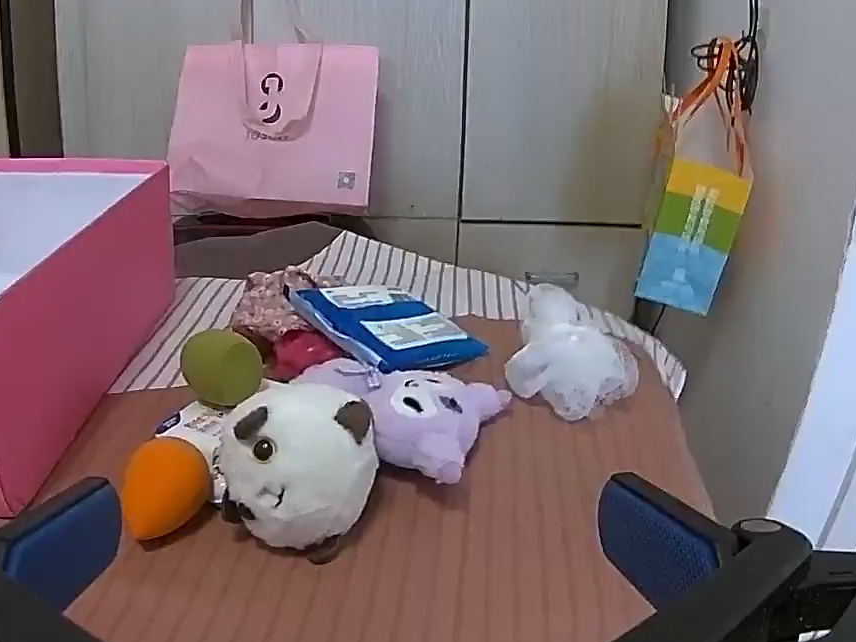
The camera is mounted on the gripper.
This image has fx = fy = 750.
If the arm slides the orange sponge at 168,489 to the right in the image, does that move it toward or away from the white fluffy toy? toward
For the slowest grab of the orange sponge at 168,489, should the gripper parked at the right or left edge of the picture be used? right
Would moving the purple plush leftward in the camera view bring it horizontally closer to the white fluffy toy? yes
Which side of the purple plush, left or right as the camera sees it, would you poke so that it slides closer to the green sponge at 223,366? right
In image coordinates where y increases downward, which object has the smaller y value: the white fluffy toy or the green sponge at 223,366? the green sponge
